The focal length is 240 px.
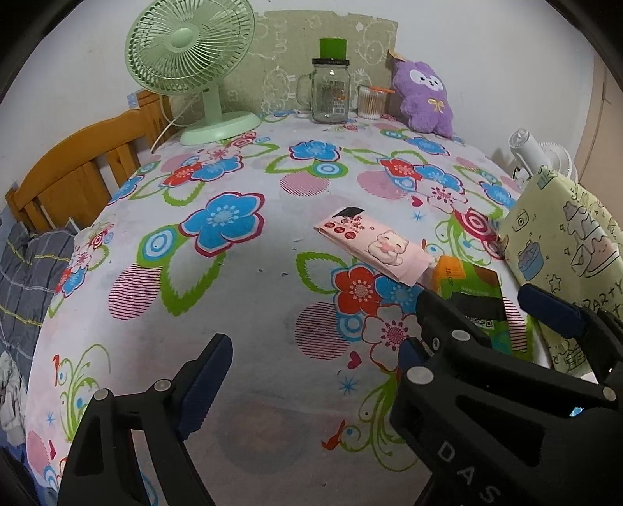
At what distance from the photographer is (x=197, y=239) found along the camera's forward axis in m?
0.19

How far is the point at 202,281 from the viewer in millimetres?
162

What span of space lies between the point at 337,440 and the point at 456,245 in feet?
0.60

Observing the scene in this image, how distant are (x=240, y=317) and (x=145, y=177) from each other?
1.037 ft

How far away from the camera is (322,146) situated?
319mm

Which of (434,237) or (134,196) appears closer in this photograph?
(434,237)

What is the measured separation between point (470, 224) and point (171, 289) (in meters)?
0.28

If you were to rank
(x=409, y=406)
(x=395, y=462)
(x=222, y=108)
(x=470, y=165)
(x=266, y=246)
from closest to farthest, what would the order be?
(x=409, y=406), (x=395, y=462), (x=266, y=246), (x=470, y=165), (x=222, y=108)

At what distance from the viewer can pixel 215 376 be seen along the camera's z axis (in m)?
0.09

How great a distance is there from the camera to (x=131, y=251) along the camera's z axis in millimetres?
183

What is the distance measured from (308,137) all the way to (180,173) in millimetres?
211

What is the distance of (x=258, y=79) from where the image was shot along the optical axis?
1.368 ft

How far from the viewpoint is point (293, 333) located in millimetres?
139

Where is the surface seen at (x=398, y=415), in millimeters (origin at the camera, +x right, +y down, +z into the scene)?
(23, 40, 55)

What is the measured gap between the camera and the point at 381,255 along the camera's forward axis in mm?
167

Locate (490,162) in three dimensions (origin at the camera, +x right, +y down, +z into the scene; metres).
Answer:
(0.366, -0.228, 0.359)

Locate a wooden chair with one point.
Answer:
(74,171)

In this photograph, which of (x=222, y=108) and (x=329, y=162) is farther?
(x=222, y=108)

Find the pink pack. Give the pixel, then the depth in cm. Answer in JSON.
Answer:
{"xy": [372, 243], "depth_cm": 17.3}
